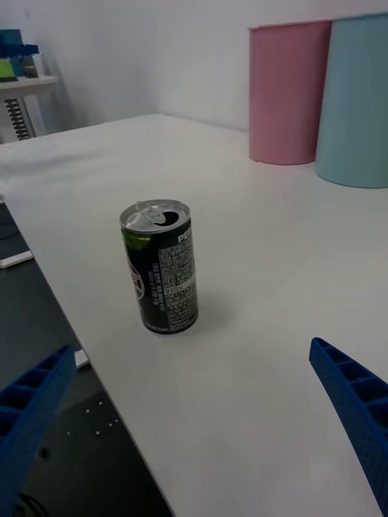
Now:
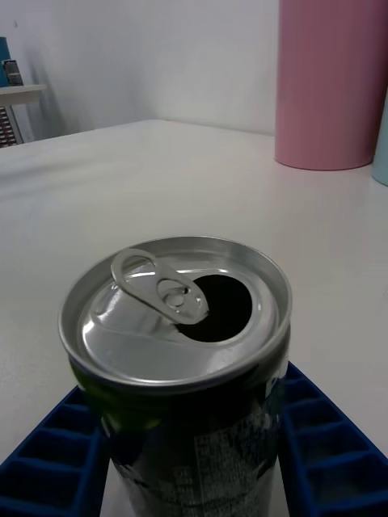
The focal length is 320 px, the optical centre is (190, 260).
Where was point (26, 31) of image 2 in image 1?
[38, 23]
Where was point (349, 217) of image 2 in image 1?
[285, 198]
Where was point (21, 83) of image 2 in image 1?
[36, 75]
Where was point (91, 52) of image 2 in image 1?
[101, 50]
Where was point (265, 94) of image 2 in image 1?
[247, 99]
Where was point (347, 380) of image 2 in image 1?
[250, 277]
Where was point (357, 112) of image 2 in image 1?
[303, 122]
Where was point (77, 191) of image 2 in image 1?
[97, 177]
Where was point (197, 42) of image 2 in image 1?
[193, 51]
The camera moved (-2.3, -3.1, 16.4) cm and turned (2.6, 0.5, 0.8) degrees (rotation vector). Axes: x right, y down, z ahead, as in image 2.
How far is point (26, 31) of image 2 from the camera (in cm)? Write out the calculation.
Same point in image 1: (38, 23)
Lens distortion: too large to triangulate
Depth by eye ≈ 168.3 cm
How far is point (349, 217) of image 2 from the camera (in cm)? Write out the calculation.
Same point in image 1: (285, 198)
Lens distortion: small
Without the rotation = (285, 198) rotated by (-2.6, -0.5, -0.8) degrees = (280, 212)
Disparity in x = 280 - 349 = -69 px
Pixels from centre = 280 - 190 = 90 px
Depth = (focal length * move right - pixels from centre * move ahead) / disparity = (320 * (-2.3) - 90 * 16.4) / (-69) = (-736 - 1476) / (-69) = -2212 / (-69) = 32.1 cm
